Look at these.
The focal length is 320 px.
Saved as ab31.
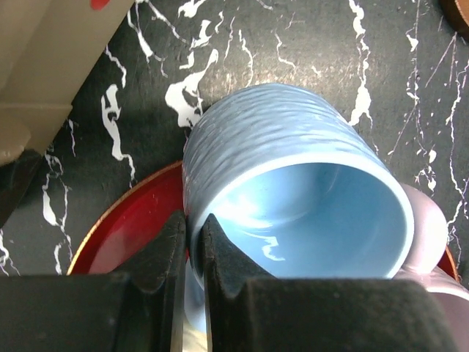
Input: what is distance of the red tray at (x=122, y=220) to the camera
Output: 23.0 cm
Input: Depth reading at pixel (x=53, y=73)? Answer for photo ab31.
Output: 14.4 cm
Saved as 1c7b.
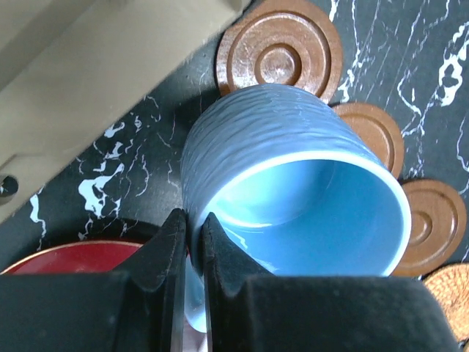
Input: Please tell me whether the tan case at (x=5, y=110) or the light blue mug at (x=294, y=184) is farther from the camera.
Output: the light blue mug
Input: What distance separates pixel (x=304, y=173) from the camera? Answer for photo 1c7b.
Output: 18.6 cm
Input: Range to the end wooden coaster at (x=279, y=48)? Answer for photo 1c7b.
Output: 27.3 cm
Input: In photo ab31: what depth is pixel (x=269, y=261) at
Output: 17.6 cm
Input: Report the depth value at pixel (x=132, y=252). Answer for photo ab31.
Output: 23.7 cm
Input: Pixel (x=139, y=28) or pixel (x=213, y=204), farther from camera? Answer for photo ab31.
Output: pixel (x=139, y=28)
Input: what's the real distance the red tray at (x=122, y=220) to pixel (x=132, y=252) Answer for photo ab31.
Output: 2.7 cm
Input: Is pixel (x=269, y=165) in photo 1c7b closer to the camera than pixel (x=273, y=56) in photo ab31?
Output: yep
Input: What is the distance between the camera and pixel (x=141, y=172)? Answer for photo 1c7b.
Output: 28.6 cm
